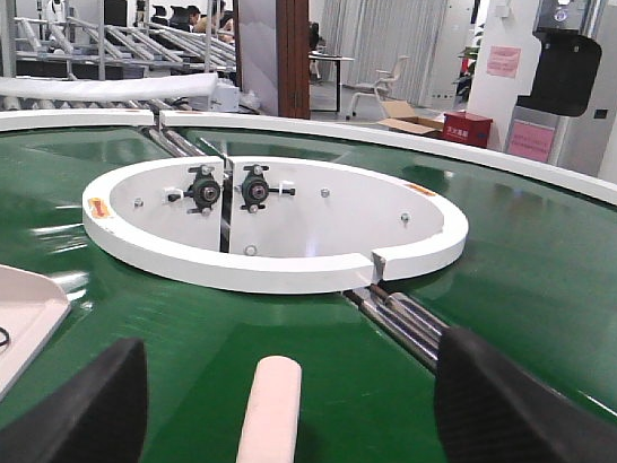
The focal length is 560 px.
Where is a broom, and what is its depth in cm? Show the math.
Location: (268, 434)
Endpoints: (241, 436), (295, 444)
Size in pixels = √((295 - 241)² + (444 - 436)²) = 55 px
Actual size ≈ 3.7 cm
Depth = focal length × actual size / size in pixels = 560 × 3.7 / 55 = 37.7 cm
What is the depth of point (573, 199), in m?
1.290
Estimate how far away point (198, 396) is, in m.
0.505
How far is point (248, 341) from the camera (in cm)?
59.6
